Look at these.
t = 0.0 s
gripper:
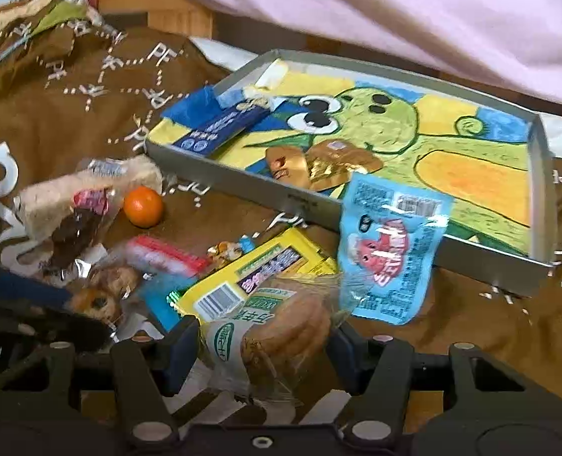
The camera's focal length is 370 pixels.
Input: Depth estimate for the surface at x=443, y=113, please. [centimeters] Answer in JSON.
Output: {"result_cm": 38.6}
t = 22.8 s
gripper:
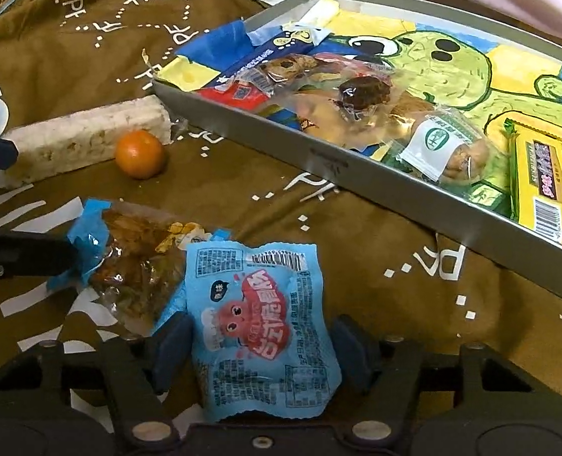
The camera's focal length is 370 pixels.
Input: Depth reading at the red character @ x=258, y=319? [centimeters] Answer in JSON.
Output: {"result_cm": 14.1}
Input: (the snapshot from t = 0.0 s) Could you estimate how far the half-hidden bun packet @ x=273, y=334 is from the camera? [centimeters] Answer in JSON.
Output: {"result_cm": 11.6}
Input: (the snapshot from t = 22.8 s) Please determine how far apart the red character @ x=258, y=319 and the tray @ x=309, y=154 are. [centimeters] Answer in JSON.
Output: {"result_cm": 10.5}
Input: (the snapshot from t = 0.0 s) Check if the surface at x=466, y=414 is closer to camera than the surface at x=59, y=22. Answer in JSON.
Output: {"result": true}
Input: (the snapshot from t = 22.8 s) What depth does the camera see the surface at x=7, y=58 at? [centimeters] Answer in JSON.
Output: {"result_cm": 25.7}
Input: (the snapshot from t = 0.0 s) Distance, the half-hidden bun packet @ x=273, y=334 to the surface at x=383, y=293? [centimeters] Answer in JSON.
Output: {"result_cm": 13.2}
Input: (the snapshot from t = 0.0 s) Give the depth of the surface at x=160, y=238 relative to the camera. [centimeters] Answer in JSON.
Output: {"result_cm": 27.8}
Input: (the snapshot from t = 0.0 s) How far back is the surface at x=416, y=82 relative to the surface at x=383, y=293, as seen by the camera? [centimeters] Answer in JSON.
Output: {"result_cm": 17.8}
